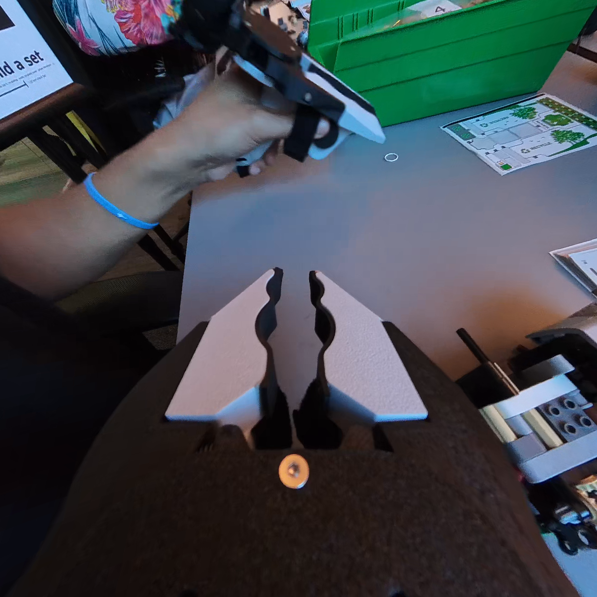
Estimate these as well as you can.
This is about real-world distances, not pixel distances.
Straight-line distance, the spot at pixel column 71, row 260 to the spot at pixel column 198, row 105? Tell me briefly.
Approximately 205 mm.
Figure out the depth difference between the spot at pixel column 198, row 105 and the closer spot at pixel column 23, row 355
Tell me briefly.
Just about 31 mm.
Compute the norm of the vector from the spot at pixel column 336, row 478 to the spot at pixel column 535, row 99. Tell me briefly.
Around 503 mm.
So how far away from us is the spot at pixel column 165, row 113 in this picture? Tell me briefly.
Its depth is about 757 mm.
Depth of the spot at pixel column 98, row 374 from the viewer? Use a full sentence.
The camera is 233 mm from the spot at pixel column 98, row 374.
